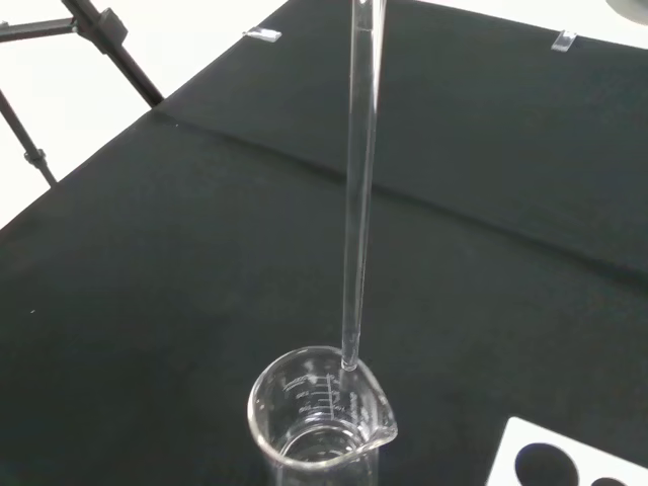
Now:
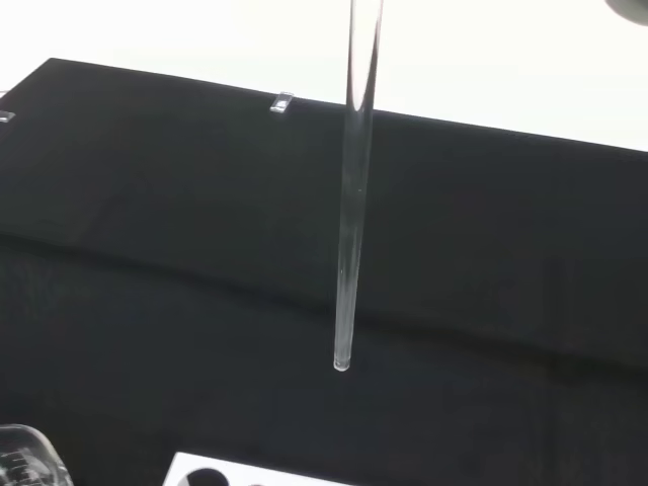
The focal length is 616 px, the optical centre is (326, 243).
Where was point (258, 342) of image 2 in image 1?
[553, 304]
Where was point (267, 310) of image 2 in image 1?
[562, 269]
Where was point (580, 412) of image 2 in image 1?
out of view
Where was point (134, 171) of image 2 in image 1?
[403, 103]
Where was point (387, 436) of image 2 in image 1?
out of view
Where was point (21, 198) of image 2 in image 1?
[293, 121]
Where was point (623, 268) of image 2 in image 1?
out of view
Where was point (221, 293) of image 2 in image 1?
[505, 242]
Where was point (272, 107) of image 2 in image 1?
[554, 46]
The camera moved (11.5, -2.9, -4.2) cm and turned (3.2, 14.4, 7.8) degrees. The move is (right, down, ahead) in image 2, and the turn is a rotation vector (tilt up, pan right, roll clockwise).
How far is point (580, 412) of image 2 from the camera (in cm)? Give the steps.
In image 1: out of view, so can't triangulate
Estimated depth ~ 49.9 cm
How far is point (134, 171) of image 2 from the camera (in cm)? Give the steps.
In image 1: (403, 103)
Lens distortion: small
Without the rotation = (403, 103) rotated by (-3.2, -14.4, -7.8) degrees = (230, 140)
Parallax in x = 230 - 134 = 96 px
Pixels from centre = 230 - 326 = -96 px
Depth = (focal length * move right - pixels from centre * move ahead) / parallax = (616 * 11.5 - (-96) * (-4.2)) / 96 = (7084 - 403.2) / 96 = 6680.8 / 96 = 69.6 cm
